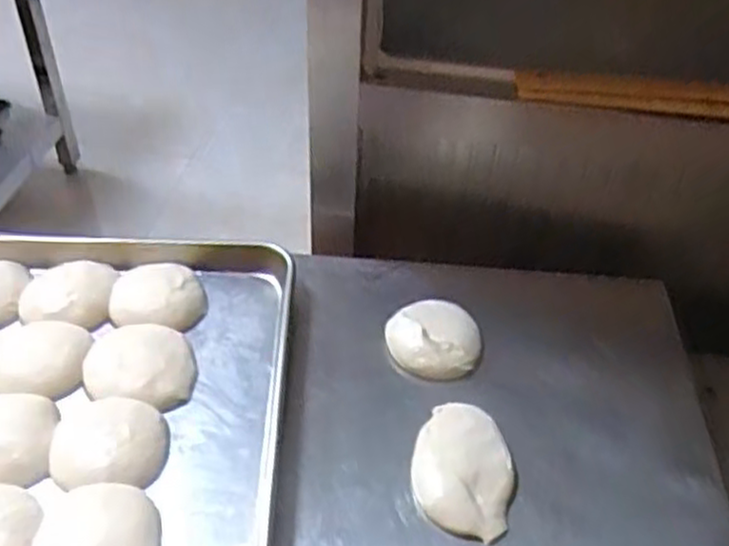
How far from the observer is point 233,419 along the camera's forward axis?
23.30 inches

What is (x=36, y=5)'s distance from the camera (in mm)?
1604

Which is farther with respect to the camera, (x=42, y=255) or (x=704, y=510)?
(x=42, y=255)

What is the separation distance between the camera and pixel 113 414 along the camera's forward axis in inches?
22.32

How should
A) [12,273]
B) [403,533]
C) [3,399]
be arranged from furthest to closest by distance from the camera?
1. [12,273]
2. [3,399]
3. [403,533]

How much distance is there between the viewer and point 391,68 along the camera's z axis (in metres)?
0.66

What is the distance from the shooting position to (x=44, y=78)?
71.47 inches

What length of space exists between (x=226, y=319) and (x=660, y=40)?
1.717 ft

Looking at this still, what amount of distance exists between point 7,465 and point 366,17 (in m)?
0.41

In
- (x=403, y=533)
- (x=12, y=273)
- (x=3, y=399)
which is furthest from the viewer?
(x=12, y=273)

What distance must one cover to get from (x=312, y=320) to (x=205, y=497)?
18.1 cm

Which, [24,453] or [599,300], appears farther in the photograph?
[599,300]

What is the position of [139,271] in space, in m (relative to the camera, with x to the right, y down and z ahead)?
(-0.196, -0.001, 0.672)

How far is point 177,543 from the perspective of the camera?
516 mm

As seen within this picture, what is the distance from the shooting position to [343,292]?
0.69 metres

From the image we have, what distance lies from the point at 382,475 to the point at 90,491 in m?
0.20

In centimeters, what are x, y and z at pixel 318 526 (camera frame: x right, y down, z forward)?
(-3.1, 17.2, 52.4)

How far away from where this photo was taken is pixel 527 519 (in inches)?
21.88

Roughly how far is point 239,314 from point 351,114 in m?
0.21

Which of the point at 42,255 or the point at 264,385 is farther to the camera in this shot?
the point at 42,255

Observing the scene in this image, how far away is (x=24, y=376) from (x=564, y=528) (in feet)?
1.40

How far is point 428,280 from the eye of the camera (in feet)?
2.37

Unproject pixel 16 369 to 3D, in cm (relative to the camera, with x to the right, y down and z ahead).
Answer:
(-27.2, 7.5, 60.2)
